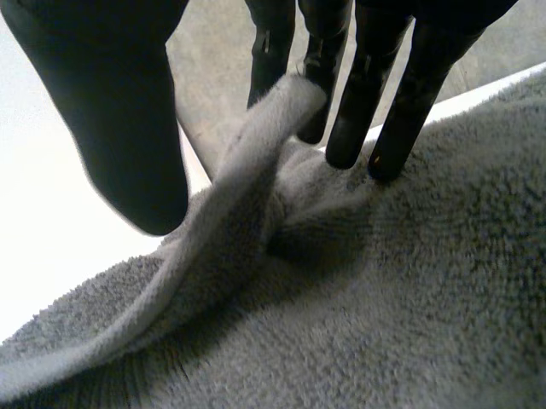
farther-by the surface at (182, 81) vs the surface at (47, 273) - 20.7 cm
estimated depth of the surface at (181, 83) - 76.5 cm
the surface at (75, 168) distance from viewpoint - 60.4 cm
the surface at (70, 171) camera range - 59.7 cm
